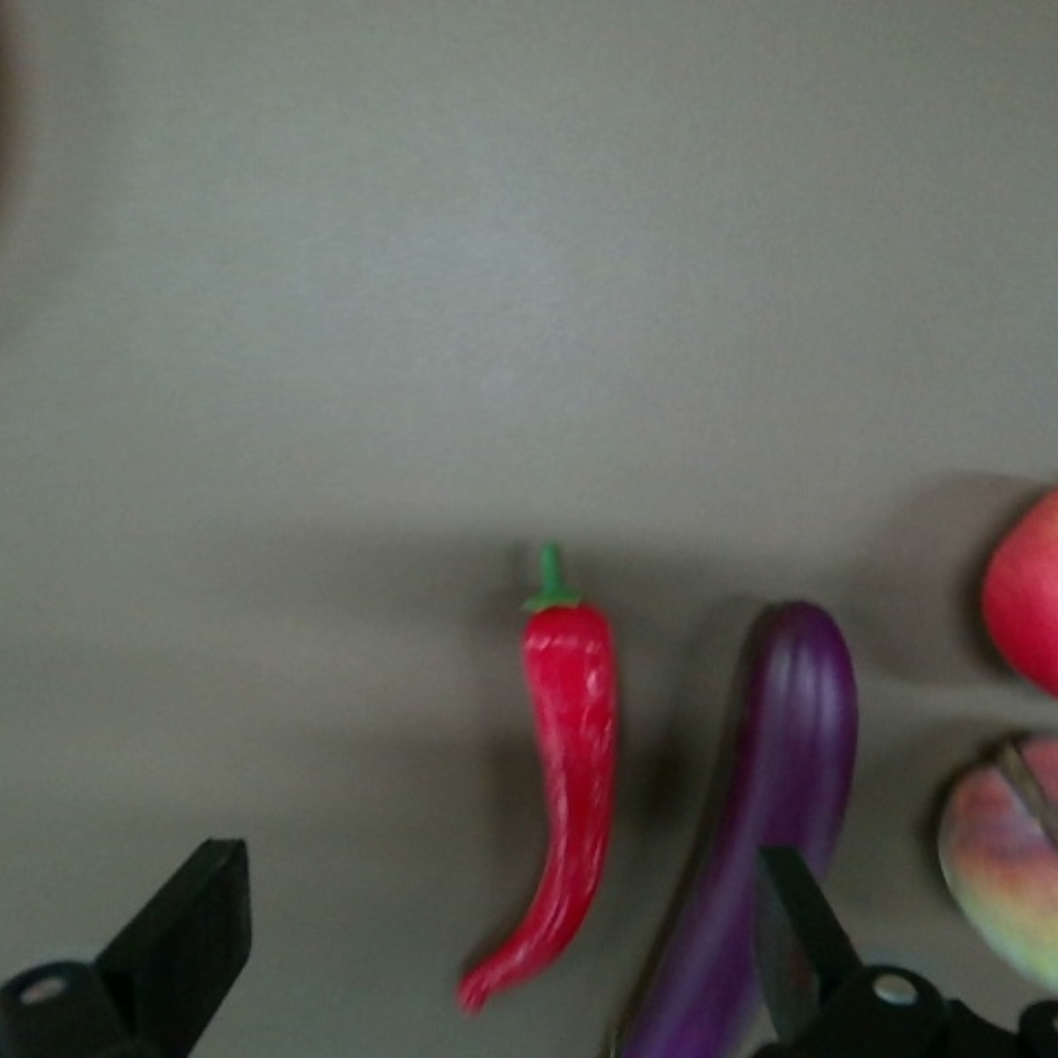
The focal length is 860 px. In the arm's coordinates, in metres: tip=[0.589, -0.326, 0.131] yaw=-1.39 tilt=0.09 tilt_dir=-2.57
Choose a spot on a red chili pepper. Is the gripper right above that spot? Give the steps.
Red chili pepper: at (567, 649)
Spot straight below the gripper: (515, 648)
Error right in the image ≈ 0.017 m
Error up in the image ≈ 0.006 m
Image right, in the arm's axes = (cos(yaw), sin(yaw)) = (cos(-1.39), sin(-1.39)) = (0.180, -0.984)
Image up, in the arm's axes = (-sin(yaw), cos(yaw)) = (0.984, 0.180)
Move = error right * image right + error up * image up = 0.017 * (0.180, -0.984) + 0.006 * (0.984, 0.180) = (0.009, -0.016) m
Target = tip + move = (0.589, -0.326) + (0.009, -0.016) = (0.598, -0.342) m
Distance to move = sqrt(0.009^2 + (-0.016)^2) = 0.018 m
Lined up (within 0.02 m)? 0.018 < 0.02, so yes
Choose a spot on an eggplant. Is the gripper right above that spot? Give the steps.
Eggplant: at (787, 761)
Spot straight below the gripper: (515, 648)
Error right in the image ≈ 0.086 m
Error up in the image ≈ -0.028 m
Image right, in the arm's axes = (cos(yaw), sin(yaw)) = (cos(-1.39), sin(-1.39)) = (0.180, -0.984)
Image up, in the arm's axes = (-sin(yaw), cos(yaw)) = (0.984, 0.180)
Move = error right * image right + error up * image up = 0.086 * (0.180, -0.984) + (-0.028) * (0.984, 0.180) = (-0.012, -0.090) m
Target = tip + move = (0.589, -0.326) + (-0.012, -0.090) = (0.577, -0.416) m
Distance to move = sqrt((-0.012)^2 + (-0.090)^2) = 0.091 m
Lined up (within 0.02 m)? 0.091 >= 0.02, so no
